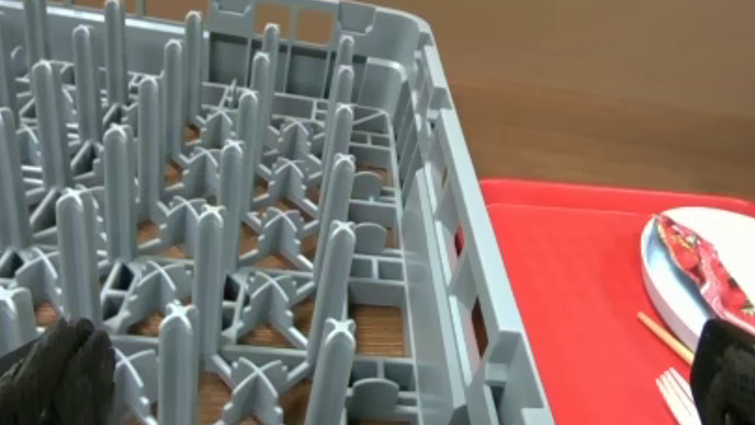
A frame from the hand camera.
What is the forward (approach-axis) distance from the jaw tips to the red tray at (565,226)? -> 0.292 metres
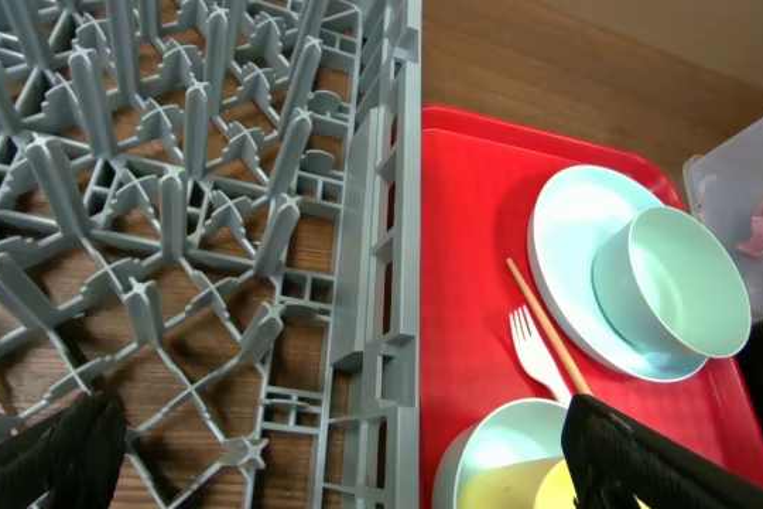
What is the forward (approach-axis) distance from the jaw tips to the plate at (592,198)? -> 0.312 metres
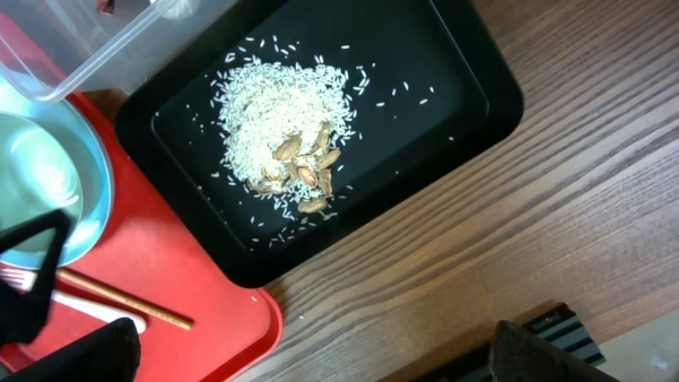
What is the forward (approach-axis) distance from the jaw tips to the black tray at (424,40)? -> 0.239 metres
